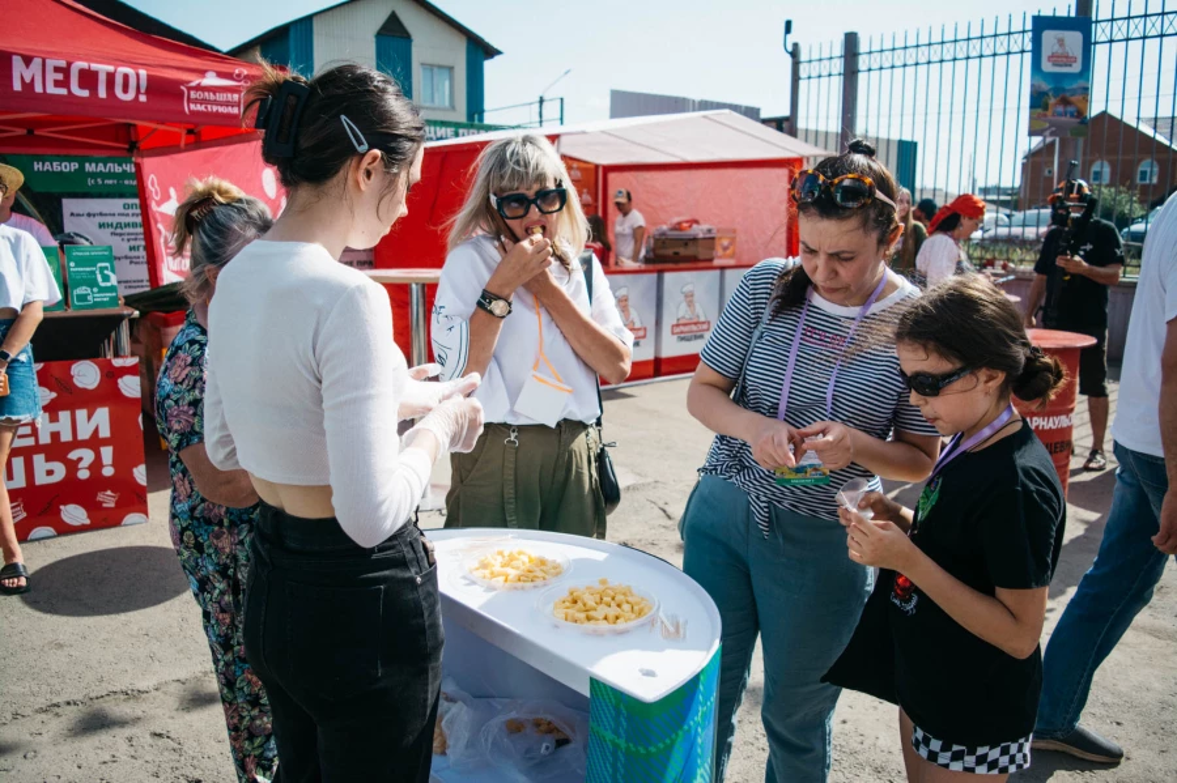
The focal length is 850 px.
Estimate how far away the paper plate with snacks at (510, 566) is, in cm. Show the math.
Opposite edges: (466, 567), (567, 566)
Physical size ≈ 24.7 cm
Apparent size = √((567 - 466)² + (567 - 566)²) = 101 px
Depth = focal length × physical size / apparent size = 850 × 24.7 / 101 = 207.9 cm
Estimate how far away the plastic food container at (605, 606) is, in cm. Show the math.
Opposite edges: (541, 605), (657, 605)
Physical size ≈ 24.9 cm
Apparent size = 657 - 541 = 116 px
Depth = focal length × physical size / apparent size = 850 × 24.9 / 116 = 182.5 cm
